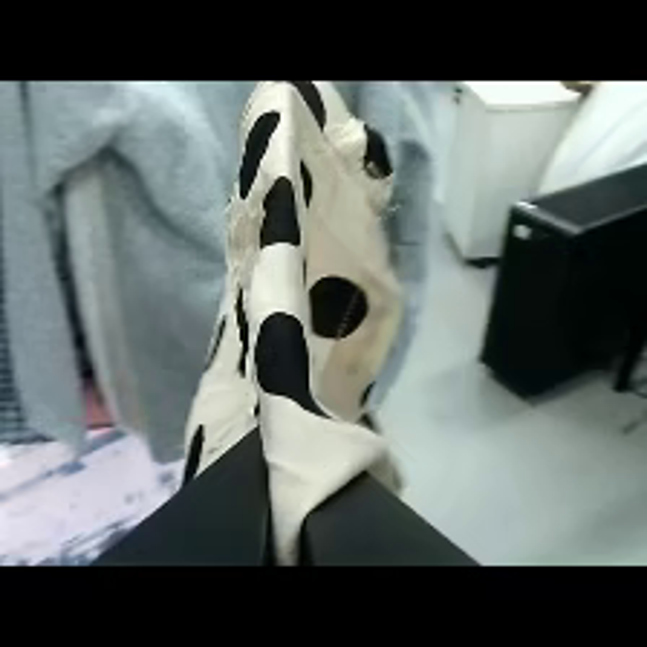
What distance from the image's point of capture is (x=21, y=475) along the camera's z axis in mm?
866

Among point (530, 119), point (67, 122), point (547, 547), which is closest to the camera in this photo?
point (67, 122)

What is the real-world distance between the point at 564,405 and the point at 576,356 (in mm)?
165

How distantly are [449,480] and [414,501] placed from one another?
13.8cm

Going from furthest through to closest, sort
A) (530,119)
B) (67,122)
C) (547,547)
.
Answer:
(530,119) → (547,547) → (67,122)

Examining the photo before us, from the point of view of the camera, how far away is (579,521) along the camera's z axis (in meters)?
1.761

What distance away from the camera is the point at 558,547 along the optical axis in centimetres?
169.3

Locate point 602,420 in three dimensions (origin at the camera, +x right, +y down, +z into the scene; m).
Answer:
(1.014, 0.193, 2.095)

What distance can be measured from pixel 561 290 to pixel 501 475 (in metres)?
0.568

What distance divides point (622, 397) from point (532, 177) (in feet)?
3.668

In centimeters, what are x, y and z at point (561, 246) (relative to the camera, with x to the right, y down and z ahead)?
(79.9, -32.0, 188.6)

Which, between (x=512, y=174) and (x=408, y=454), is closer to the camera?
(x=408, y=454)

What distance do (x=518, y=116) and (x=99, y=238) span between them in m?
2.487

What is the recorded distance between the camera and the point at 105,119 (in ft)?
2.088

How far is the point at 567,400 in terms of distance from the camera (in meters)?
2.189

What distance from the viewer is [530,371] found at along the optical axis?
219.0cm

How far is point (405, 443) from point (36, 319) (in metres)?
1.498

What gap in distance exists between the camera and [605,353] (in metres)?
2.189

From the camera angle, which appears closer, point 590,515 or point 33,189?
point 33,189

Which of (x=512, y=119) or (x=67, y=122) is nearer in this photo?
(x=67, y=122)

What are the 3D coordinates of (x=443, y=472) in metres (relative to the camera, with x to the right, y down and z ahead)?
(0.474, 0.330, 1.931)

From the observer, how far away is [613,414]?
211.9cm

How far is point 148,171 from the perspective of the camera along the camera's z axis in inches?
26.58
